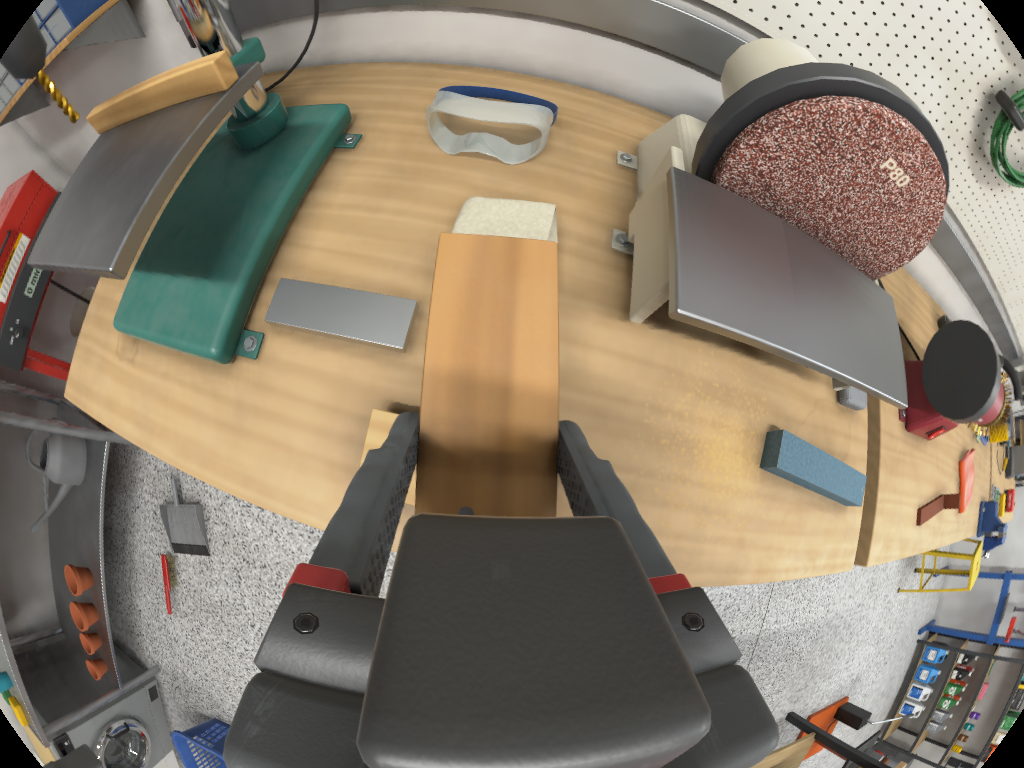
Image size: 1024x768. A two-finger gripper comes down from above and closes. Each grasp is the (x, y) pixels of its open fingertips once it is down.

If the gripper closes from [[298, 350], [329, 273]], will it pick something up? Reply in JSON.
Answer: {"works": true}

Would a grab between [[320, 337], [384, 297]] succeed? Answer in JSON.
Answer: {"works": false, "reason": "too_narrow"}

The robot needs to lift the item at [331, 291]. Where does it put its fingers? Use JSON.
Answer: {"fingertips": [[327, 348], [350, 283]]}

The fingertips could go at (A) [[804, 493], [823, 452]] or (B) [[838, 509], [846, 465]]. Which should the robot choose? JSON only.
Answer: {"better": "A", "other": "off_balance"}

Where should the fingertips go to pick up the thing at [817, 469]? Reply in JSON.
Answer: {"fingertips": [[817, 505], [828, 449]]}

